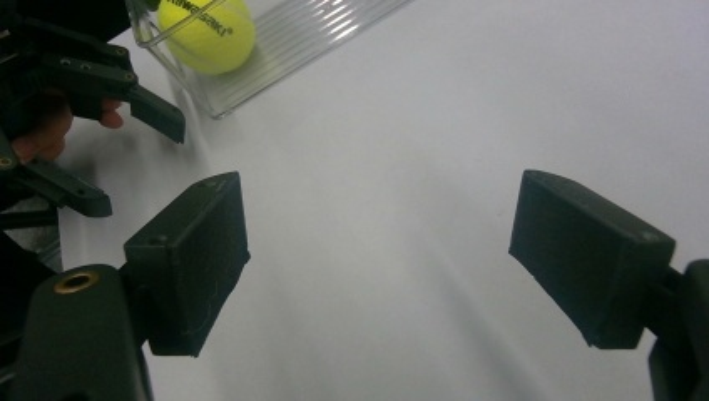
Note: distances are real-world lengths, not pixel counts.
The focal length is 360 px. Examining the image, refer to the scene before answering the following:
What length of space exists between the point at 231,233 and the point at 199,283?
0.02 metres

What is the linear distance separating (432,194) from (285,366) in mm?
116

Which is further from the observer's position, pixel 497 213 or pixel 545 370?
pixel 497 213

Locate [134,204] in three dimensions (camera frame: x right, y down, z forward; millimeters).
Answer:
(-160, 3, 265)

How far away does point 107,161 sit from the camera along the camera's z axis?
0.982 feet

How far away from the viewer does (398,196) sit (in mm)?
204

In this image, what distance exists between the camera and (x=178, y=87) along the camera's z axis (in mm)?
317

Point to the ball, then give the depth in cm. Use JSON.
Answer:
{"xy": [206, 30], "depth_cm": 25.1}

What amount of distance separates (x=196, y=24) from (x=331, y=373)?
236 millimetres

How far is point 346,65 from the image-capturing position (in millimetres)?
269

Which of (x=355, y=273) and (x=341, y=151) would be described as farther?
(x=341, y=151)

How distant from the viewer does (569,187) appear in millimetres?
87

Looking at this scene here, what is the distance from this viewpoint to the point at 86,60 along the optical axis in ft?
0.75

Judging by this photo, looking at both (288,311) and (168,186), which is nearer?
(288,311)

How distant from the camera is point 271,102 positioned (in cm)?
27.4

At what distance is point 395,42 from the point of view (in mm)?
267

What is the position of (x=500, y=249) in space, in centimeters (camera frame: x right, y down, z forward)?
(7.1, 2.4, 17.5)

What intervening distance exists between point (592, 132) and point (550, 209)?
5.31 inches
